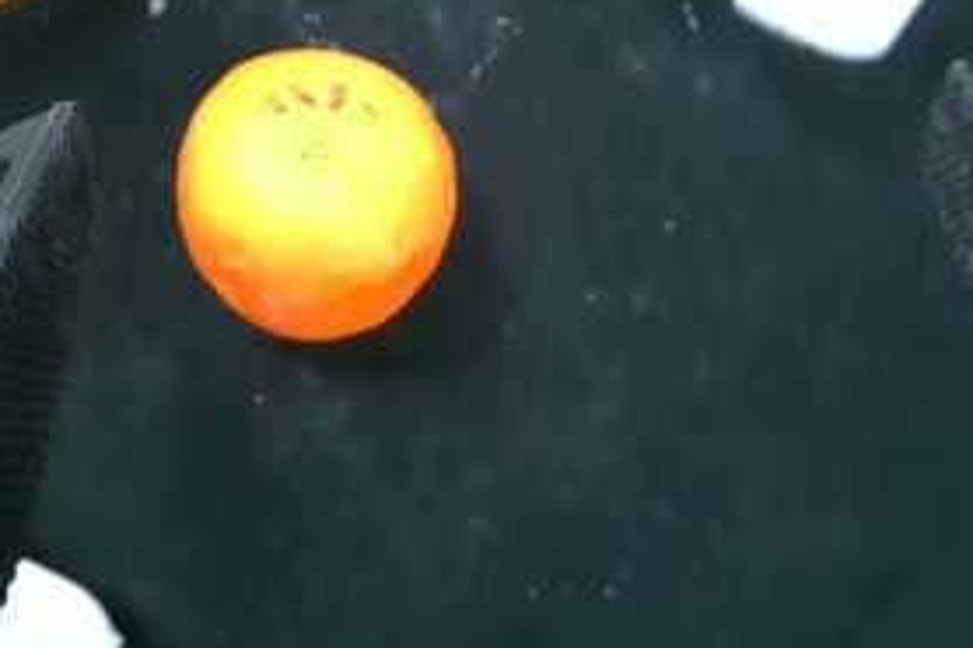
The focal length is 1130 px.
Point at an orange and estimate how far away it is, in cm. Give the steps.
Location: (320, 162)
Edges: (318, 50), (318, 338)
Span in pixels = 338 - 50 = 288 px
Physical span ≈ 7.2 cm
Distance from the camera = focal length * physical span / span in pixels = 1130 * 7.2 / 288 = 28.2 cm
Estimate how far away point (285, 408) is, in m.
0.309
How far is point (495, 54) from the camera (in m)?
0.371
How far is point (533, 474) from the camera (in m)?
0.312
